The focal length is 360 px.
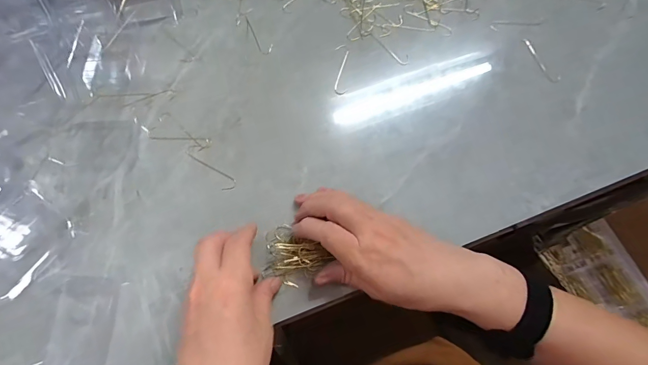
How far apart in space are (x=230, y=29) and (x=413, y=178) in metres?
0.264

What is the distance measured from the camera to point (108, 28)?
387mm

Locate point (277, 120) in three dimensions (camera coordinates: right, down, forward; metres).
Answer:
(-0.049, -0.064, 0.369)

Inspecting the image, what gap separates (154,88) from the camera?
37.3 centimetres

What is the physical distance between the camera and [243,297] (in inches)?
9.49

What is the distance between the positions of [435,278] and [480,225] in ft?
0.316

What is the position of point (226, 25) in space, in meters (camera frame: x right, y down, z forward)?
(-0.113, -0.181, 0.407)

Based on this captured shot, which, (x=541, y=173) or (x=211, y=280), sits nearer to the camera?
(x=211, y=280)

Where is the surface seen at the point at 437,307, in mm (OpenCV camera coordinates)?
(88, 97, 287)

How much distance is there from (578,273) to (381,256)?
0.621m

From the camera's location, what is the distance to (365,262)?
0.931ft

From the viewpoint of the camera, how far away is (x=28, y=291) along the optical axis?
0.302 metres

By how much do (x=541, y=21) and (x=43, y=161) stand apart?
56.8 cm

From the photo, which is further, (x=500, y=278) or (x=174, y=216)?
(x=174, y=216)

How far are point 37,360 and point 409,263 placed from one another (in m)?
0.317

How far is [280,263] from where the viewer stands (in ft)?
1.040

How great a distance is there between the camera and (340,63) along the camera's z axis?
1.320 feet

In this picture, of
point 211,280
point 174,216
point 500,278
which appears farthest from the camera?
point 174,216

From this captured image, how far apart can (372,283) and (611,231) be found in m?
0.672

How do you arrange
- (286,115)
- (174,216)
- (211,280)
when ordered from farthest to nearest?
(286,115) > (174,216) > (211,280)

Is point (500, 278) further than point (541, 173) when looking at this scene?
No

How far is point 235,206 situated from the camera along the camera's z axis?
0.340 m

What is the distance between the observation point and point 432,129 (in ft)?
1.255
